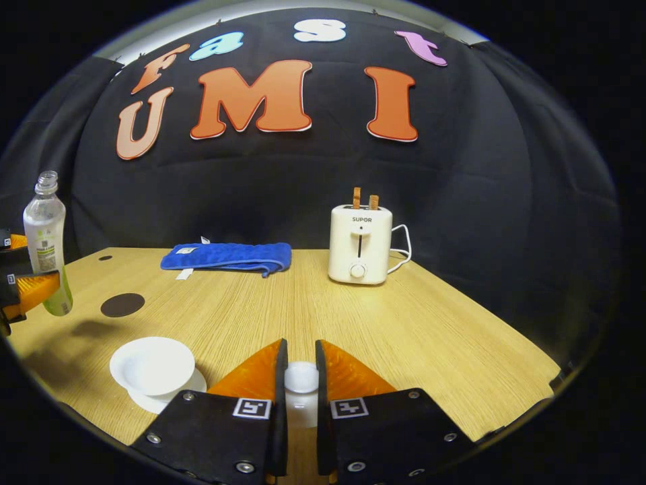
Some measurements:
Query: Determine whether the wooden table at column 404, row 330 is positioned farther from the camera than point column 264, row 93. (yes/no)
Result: no
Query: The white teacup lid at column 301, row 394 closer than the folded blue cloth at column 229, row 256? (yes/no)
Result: yes
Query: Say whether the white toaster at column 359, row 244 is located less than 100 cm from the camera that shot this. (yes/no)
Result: yes
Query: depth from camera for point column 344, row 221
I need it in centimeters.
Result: Somewhere near 42.3 cm.
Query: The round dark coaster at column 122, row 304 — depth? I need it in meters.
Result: It's about 0.251 m away.
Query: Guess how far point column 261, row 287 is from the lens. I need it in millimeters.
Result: Roughly 411 mm.
